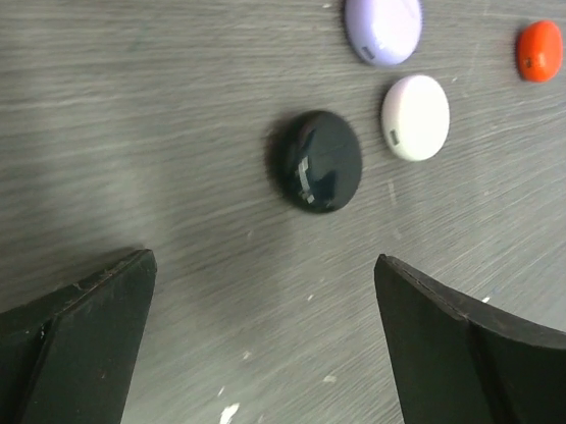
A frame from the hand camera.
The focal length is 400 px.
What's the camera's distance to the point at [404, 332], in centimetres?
About 11.9 cm.
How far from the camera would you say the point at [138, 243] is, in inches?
5.9 in, roughly.
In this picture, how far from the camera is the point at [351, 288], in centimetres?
About 22.6 cm.
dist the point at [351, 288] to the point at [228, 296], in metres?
0.080 m or so.
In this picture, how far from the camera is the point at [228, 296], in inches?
It's roughly 6.9 in from the lens.
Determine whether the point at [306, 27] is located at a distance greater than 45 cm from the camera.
no
